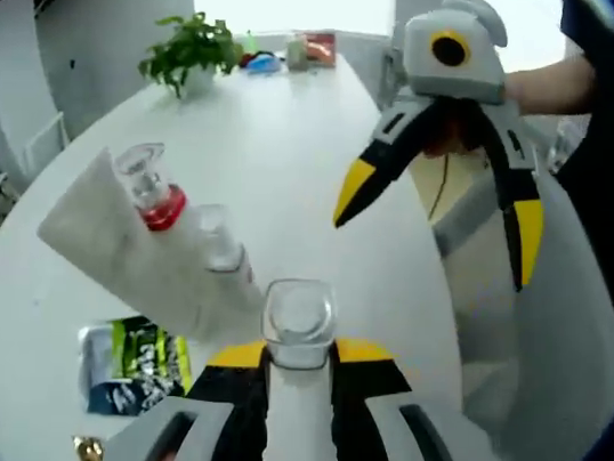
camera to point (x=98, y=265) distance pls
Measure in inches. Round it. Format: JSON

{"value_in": 3}

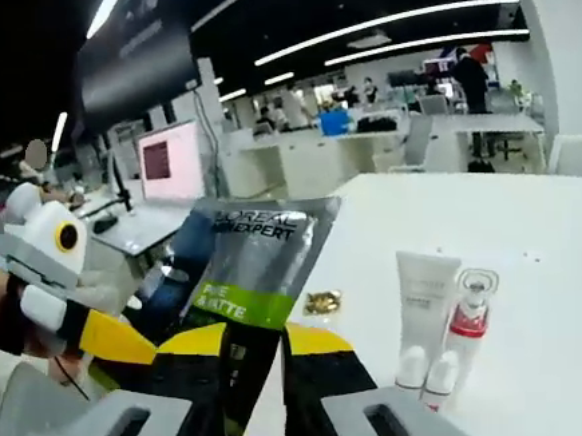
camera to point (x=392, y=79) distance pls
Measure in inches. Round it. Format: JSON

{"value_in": 198}

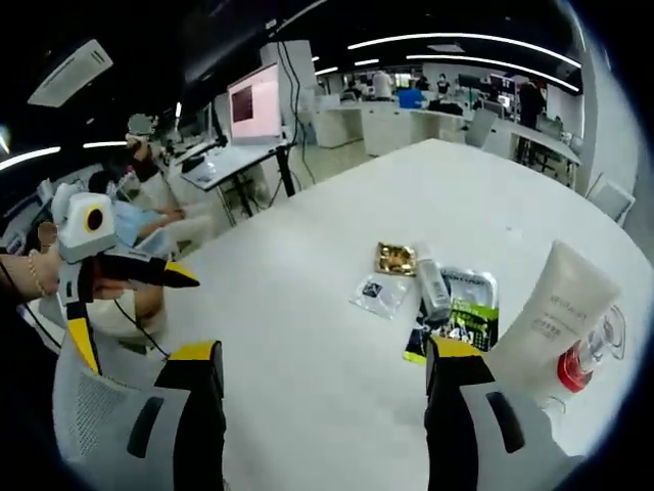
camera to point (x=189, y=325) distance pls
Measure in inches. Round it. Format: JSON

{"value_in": 11}

